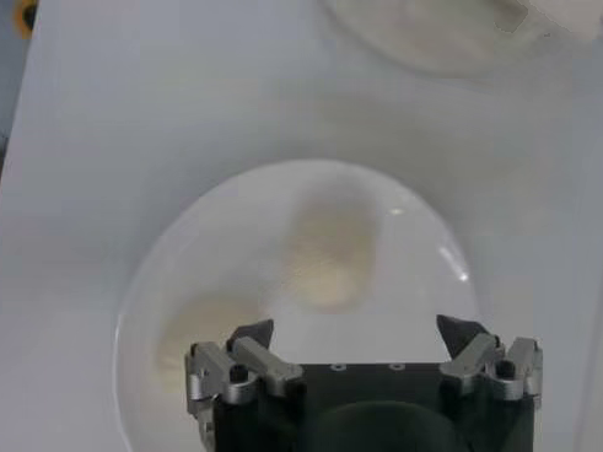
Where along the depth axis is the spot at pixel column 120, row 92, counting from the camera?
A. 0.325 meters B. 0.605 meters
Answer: A.
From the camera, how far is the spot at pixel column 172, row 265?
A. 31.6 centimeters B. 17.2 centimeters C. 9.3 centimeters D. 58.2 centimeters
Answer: A.
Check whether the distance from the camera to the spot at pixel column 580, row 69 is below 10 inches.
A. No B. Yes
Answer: A.
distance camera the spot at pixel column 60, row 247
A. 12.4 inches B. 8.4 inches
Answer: A.
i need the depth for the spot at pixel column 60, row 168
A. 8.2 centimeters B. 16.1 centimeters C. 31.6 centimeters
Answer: C.
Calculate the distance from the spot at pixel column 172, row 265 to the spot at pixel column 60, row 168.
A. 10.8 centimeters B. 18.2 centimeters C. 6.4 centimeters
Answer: A.
